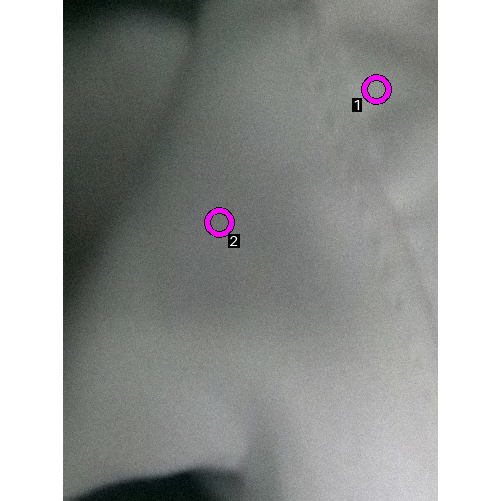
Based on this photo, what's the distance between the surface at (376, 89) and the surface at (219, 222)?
0.025 meters
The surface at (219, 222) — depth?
0.092 meters
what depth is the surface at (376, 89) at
0.091 meters
